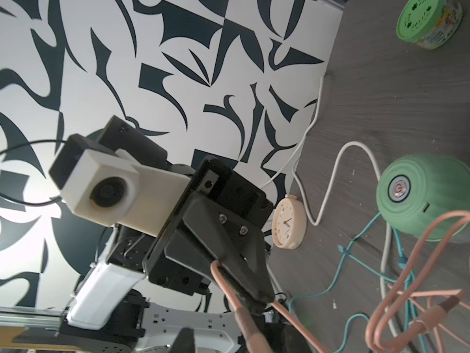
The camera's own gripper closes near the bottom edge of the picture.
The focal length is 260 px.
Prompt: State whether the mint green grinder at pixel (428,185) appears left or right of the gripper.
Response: right

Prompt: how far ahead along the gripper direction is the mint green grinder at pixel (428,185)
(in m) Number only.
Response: 0.171

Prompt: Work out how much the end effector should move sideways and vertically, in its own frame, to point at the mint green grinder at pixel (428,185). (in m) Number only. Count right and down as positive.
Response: (0.172, 0.025)

